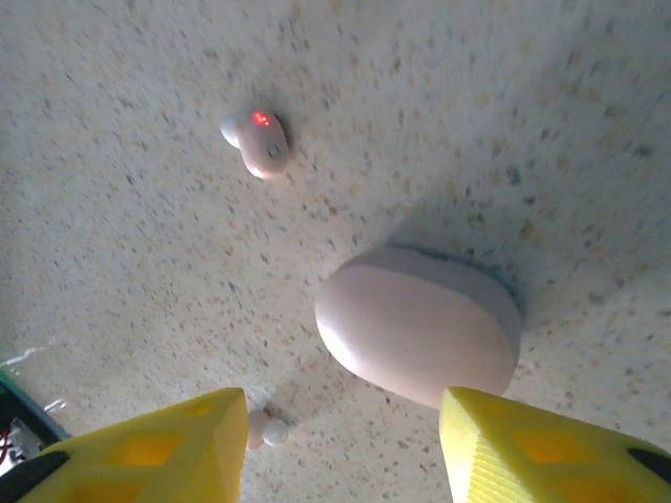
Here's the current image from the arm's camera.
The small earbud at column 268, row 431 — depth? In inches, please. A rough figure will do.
8 inches.
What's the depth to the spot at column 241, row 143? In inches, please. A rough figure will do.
5 inches.
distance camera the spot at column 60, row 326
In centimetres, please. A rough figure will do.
29 centimetres.
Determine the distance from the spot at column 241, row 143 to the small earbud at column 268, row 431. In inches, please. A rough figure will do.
5 inches.
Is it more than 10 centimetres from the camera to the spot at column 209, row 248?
Yes.
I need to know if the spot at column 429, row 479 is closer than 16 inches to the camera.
Yes.
